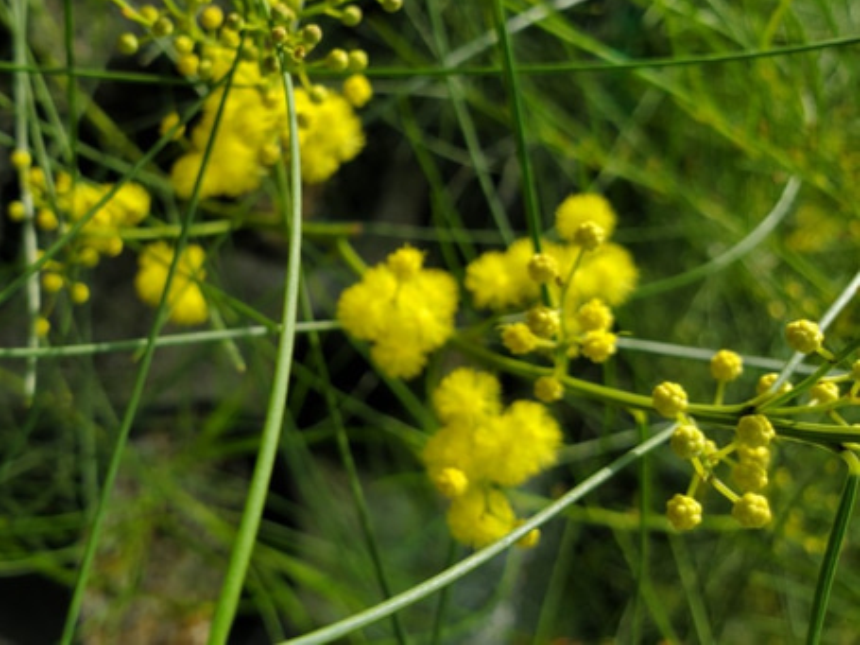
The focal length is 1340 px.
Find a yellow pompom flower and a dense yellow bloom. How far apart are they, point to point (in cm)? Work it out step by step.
Yellow pompom flower: pixel (401, 311), depth ≈ 16.6 cm
Dense yellow bloom: pixel (263, 129), depth ≈ 16.6 cm
Gap in the image plane ≈ 2.8 cm
Depth gap = 16.6 - 16.6 = 0.0 cm
Distance = sqrt(gap in the image plane^2 + depth gap^2) = sqrt(2.8^2 + 0.0^2) = 2.8 cm
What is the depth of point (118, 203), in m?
0.180
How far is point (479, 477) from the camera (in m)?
0.161
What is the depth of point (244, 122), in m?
0.166
